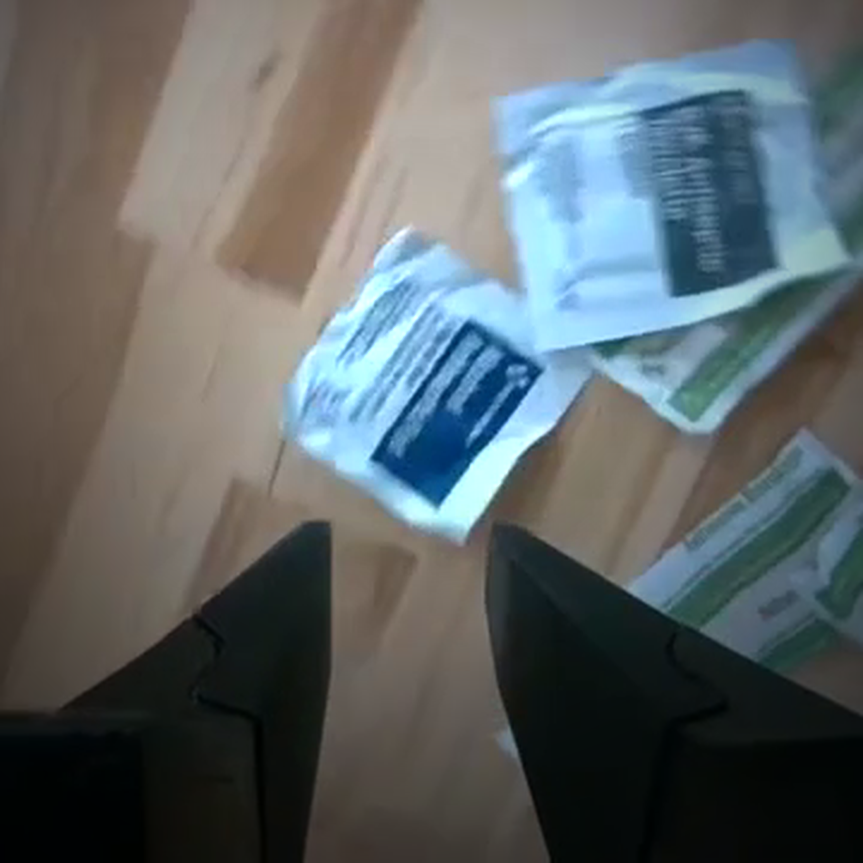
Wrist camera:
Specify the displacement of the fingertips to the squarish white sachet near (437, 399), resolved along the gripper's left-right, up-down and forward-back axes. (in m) 0.009 m right, 0.008 m up, 0.056 m forward.
